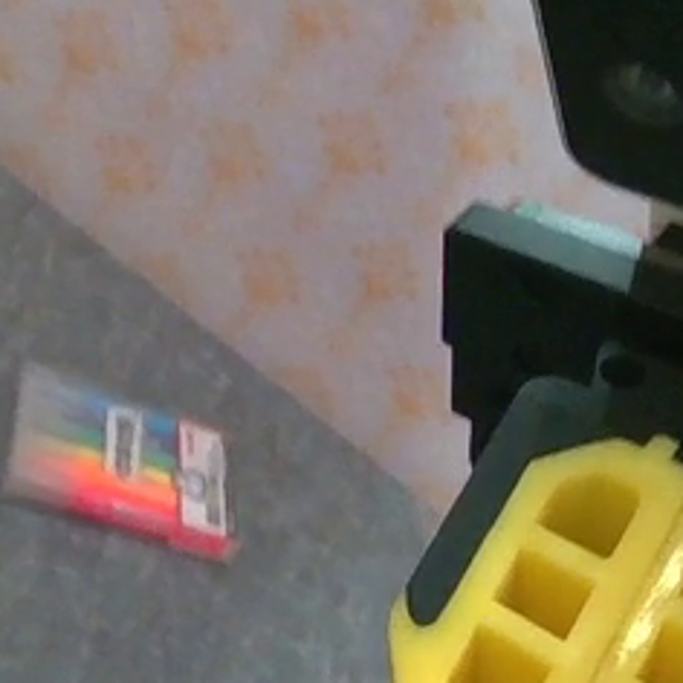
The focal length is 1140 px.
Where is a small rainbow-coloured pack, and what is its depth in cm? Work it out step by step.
Pixel: (108, 458)
Edges: (15, 428), (223, 493)
Size in the image = sqrt((223 - 15)^2 + (493 - 428)^2) = 218 px
True size ≈ 12.4 cm
Distance = focal length * true size / size in the image = 1140 * 12.4 / 218 = 64.8 cm
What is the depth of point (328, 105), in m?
0.800
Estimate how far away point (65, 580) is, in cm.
58.3
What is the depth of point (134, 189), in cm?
87.8
